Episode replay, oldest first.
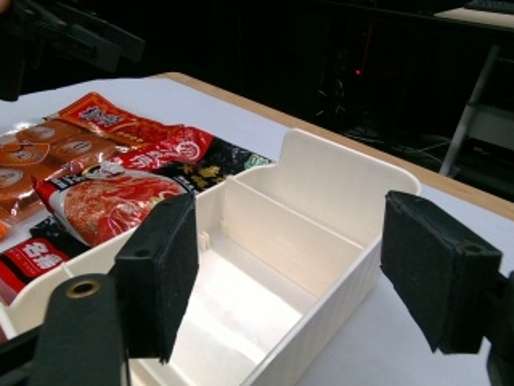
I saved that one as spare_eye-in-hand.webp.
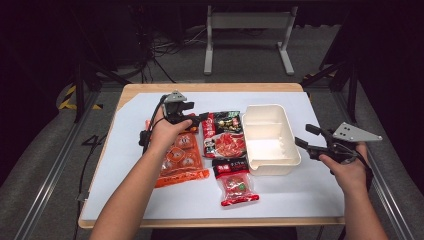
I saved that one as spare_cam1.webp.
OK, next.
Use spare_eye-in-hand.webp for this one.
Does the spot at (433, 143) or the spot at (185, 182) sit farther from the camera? The spot at (433, 143)
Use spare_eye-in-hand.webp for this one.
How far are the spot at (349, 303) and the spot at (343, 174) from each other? 10.3 cm
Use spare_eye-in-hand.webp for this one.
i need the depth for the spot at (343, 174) 27.4 cm
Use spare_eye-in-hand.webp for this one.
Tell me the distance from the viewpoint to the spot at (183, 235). 8.7 cm
